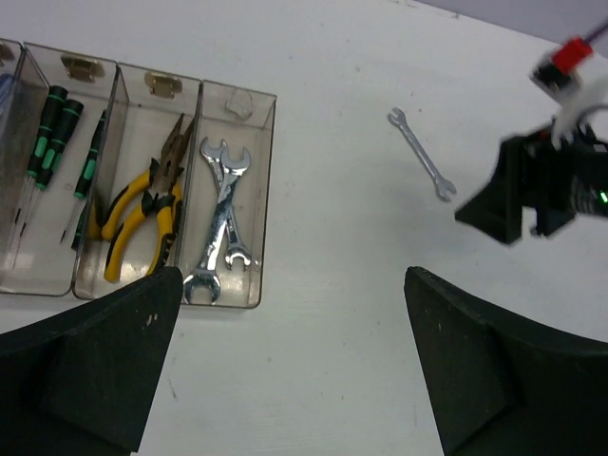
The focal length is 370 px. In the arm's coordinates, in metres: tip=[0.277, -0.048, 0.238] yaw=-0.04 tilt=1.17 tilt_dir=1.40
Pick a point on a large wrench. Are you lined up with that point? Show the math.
Large wrench: pixel (212, 154)
Spot straight below the gripper: (230, 311)
Gap right in the picture: about -0.029 m
Gap up in the picture: about 0.172 m
Picture right, in the arm's axes = (cos(yaw), sin(yaw)) = (cos(-0.04), sin(-0.04)) = (0.999, -0.040)
Picture up, in the arm's axes = (-sin(yaw), cos(yaw)) = (0.040, 0.999)
Move = gap right * picture right + gap up * picture up = -0.029 * (0.999, -0.040) + 0.172 * (0.040, 0.999) = (-0.022, 0.173) m
New position = tip + move = (0.277, -0.048) + (-0.022, 0.173) = (0.255, 0.125) m
Length of the move = sqrt((-0.022)^2 + 0.173^2) = 0.174 m
Lined up (within 0.02 m)? 0.174 >= 0.02, so no
